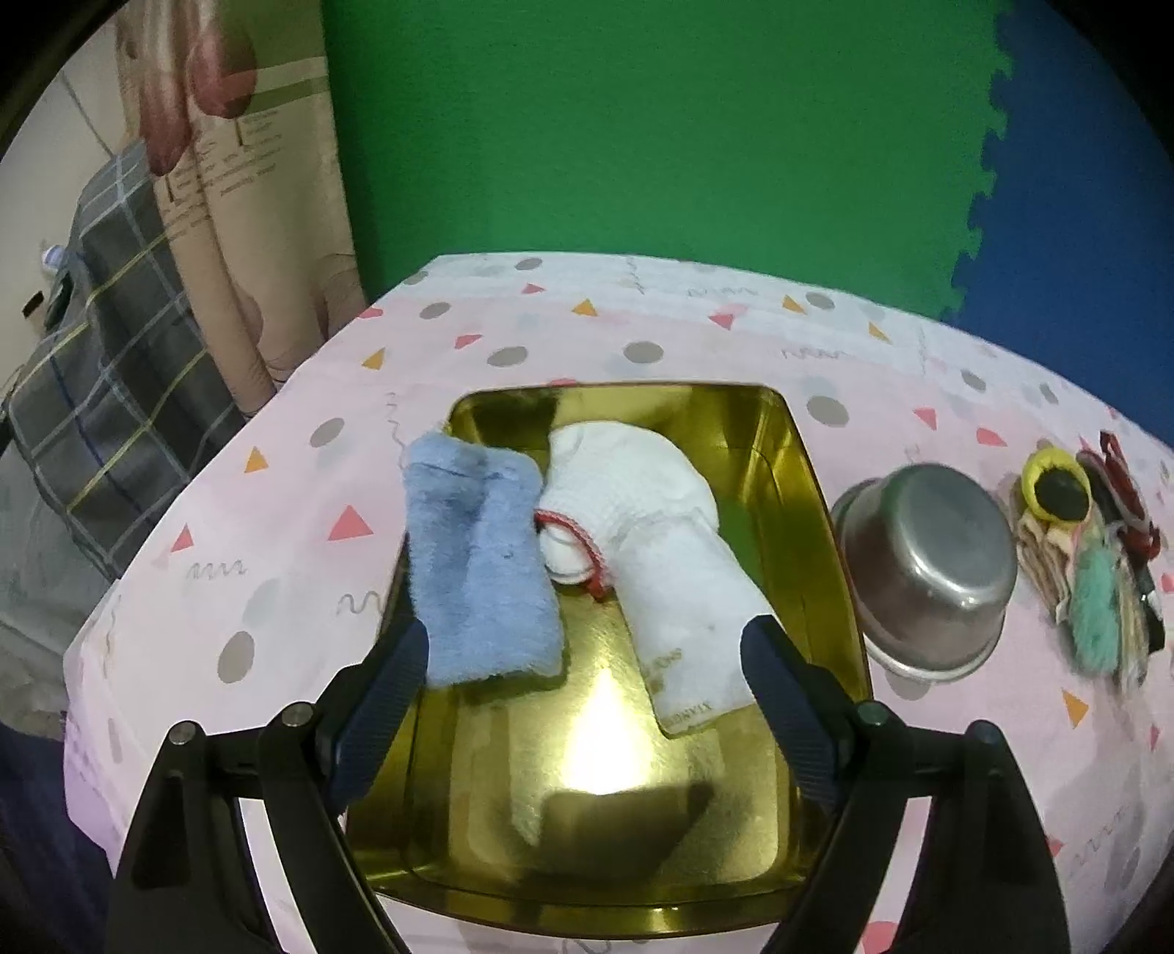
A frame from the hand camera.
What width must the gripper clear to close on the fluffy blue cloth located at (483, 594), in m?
It measures about 0.054m.
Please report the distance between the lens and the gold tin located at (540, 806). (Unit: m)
The gold tin located at (540, 806) sits about 0.149m away.
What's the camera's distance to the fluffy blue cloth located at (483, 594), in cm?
About 17.4cm from the camera.
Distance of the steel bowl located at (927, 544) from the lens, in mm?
The steel bowl located at (927, 544) sits about 161mm away.
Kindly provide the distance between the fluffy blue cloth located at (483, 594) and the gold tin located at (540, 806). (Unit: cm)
approx 9.1cm
